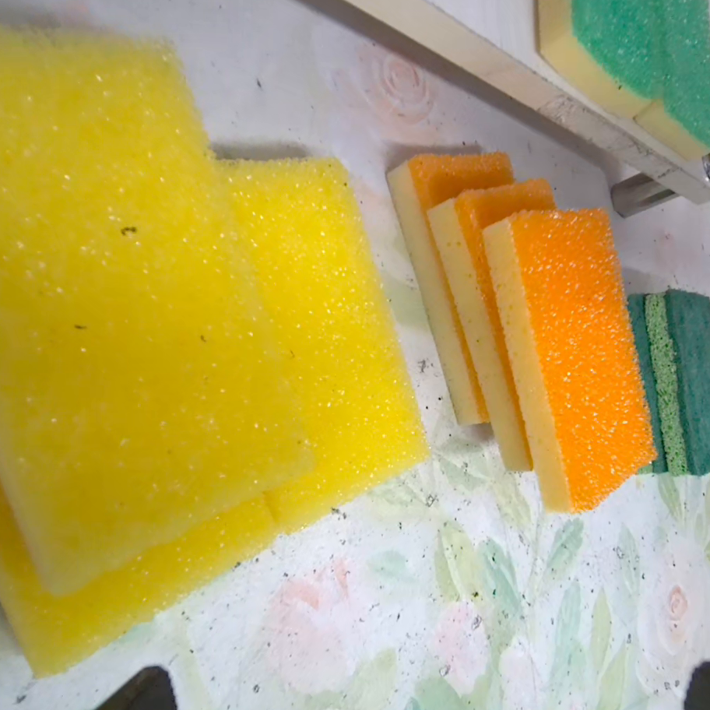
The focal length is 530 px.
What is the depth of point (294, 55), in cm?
21.5
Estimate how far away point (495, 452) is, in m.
0.27
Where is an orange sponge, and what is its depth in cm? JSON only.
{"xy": [553, 262], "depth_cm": 21.4}
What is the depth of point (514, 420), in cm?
23.1
